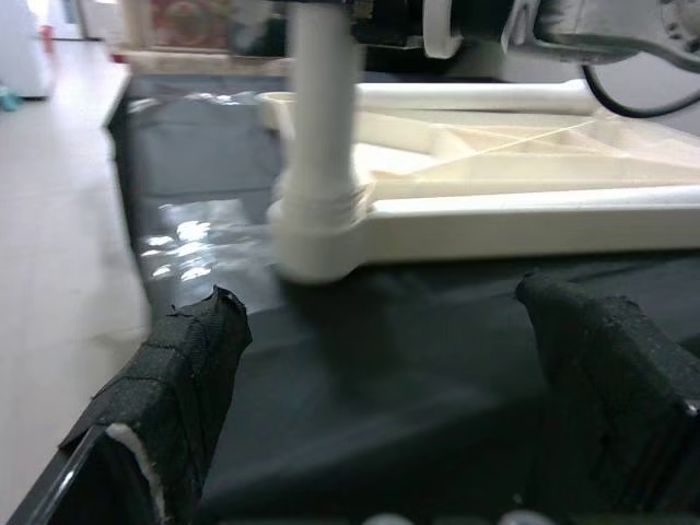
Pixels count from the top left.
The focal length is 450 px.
Comparing the point at (x=568, y=211) with the round white plastic socket at (x=316, y=235), the nearer to the camera is the round white plastic socket at (x=316, y=235).
From the lens, the point at (x=614, y=46) is about 18.5 cm away.
From the camera's viewpoint, the farther of the point at (x=354, y=108) and the point at (x=337, y=385) is the point at (x=354, y=108).
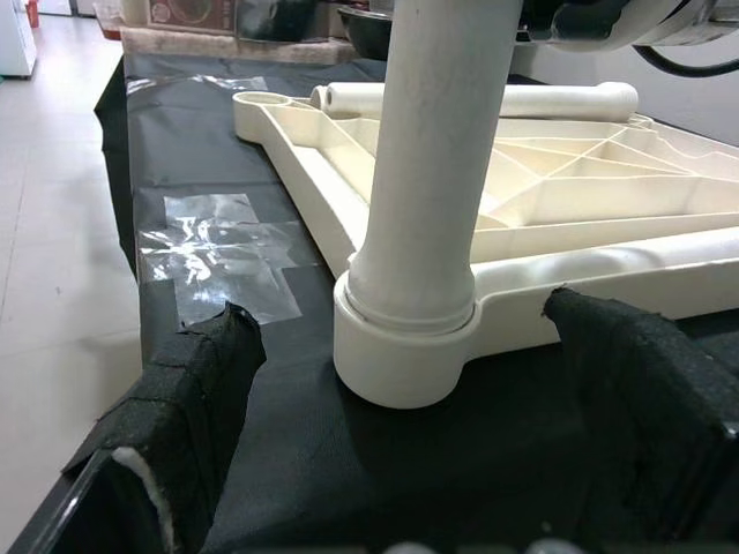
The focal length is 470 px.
Comparing the socket at (x=403, y=359) with the point at (x=237, y=436), the nearer to the camera is the point at (x=237, y=436).
From the lens, the point at (x=315, y=67) is about 73.3 cm away.
From the camera's viewpoint, the farther of the point at (x=340, y=88) and the point at (x=416, y=448) is the point at (x=340, y=88).
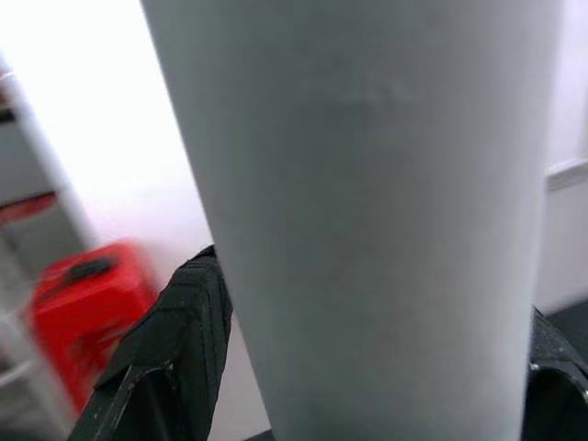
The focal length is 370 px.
Comparing the point at (x=351, y=150) with the point at (x=141, y=324), the nearer to the camera is the point at (x=351, y=150).
From the lens, the point at (x=100, y=288) is about 78.5 cm away.
From the camera's viewpoint, the farther of the point at (x=173, y=362) and the point at (x=122, y=266) is the point at (x=122, y=266).
